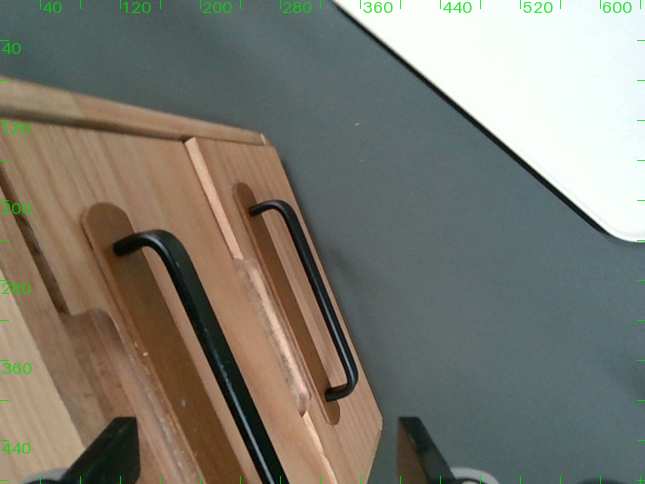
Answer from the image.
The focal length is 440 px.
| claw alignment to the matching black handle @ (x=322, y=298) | Right by 3.3 cm, then up by 1.0 cm. |
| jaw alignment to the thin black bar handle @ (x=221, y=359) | Left by 2.3 cm, then up by 0.6 cm. |
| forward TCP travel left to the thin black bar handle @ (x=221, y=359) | 5.6 cm. |
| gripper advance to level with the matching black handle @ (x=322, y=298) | 19.2 cm. |
